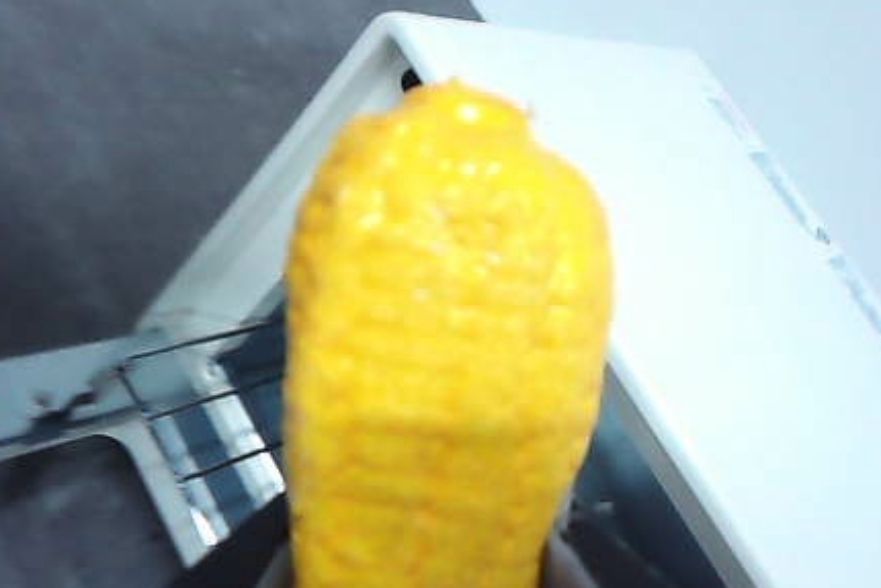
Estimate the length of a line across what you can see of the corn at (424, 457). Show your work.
Physical size ~ 3.2 cm
Opposite edges: (288, 452), (579, 464)
Apparent size = sqrt((579 - 288)**2 + (464 - 452)**2) = 291 px
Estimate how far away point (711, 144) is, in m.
0.36
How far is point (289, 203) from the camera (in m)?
0.30
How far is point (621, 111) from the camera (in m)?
0.32
